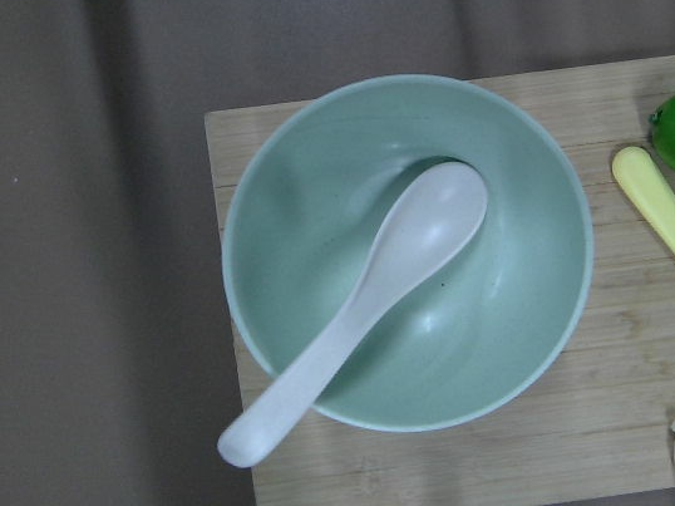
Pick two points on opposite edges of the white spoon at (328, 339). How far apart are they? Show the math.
True size: about 14.9 cm
Edge pixels: (224, 459), (476, 171)
Size in pixels = sqrt((476 - 224)^2 + (459 - 171)^2) = 383 px
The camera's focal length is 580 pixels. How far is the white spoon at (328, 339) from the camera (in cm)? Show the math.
Distance from the camera = focal length * true size / size in pixels = 580 * 14.9 / 383 = 22.6 cm
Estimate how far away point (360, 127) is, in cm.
22.5
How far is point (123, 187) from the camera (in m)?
0.33
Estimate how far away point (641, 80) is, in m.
0.32
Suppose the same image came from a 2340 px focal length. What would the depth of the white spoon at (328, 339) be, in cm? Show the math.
Distance from the camera = focal length * true size / size in pixels = 2340 * 14.9 / 383 = 91.0 cm
